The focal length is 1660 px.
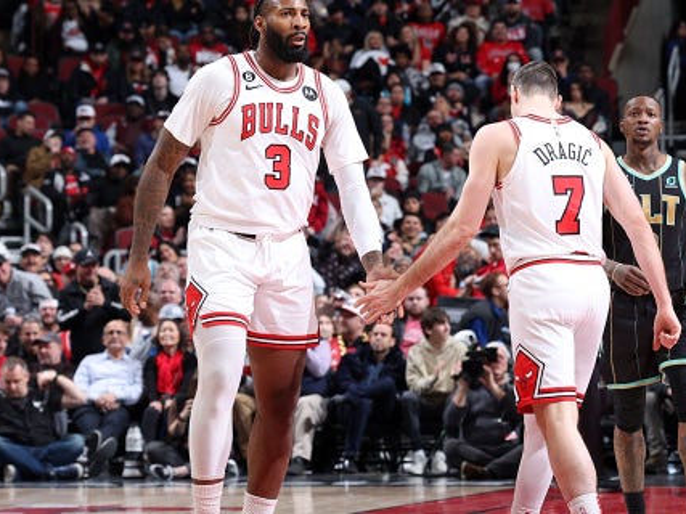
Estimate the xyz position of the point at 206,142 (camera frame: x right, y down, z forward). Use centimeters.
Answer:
(-61, -51, 736)

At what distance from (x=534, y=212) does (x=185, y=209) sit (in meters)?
12.1

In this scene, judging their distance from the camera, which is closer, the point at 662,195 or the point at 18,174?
the point at 662,195

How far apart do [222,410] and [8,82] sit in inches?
626

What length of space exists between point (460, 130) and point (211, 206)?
14134 mm

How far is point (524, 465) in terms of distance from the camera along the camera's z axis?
7.18 meters

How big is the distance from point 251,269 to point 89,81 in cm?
1610

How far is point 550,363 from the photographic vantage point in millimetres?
6921

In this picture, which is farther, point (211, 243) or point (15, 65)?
point (15, 65)

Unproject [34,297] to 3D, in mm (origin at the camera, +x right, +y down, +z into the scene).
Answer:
(-3076, 409, 16441)

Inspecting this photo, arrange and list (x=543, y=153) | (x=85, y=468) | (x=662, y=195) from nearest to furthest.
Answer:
(x=543, y=153) < (x=662, y=195) < (x=85, y=468)

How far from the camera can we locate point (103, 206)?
1973 cm

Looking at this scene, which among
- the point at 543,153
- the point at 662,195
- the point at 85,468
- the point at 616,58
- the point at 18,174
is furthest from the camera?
the point at 616,58

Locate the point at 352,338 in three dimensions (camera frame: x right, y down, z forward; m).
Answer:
(0.09, 0.74, 15.12)

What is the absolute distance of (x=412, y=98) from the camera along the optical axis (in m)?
22.3

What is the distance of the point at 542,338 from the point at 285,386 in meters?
1.17

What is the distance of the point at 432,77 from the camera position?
73.6 feet

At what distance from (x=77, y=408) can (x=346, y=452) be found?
244 cm

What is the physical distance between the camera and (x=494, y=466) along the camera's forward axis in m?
13.6

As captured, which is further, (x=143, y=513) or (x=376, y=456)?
(x=376, y=456)

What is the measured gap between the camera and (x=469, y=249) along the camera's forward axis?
55.1ft

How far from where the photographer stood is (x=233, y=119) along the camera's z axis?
7.22 m

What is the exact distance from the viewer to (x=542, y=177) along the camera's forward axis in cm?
702
